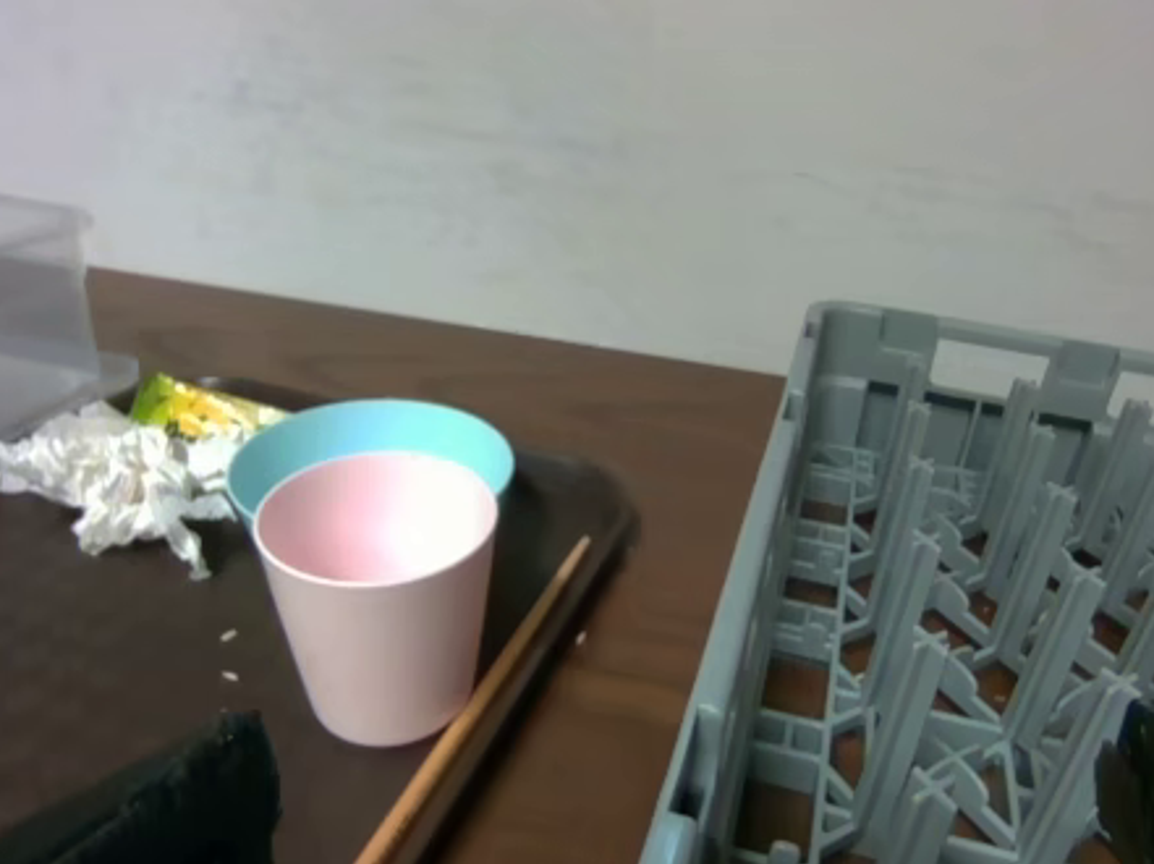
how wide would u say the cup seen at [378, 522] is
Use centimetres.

6.3 centimetres.

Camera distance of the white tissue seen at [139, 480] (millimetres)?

370 millimetres.

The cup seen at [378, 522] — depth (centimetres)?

30.4 centimetres.

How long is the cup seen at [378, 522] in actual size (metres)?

0.099 metres.

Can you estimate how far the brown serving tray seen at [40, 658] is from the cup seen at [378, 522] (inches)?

5.5 inches.

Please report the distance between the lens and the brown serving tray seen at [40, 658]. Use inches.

12.3 inches.

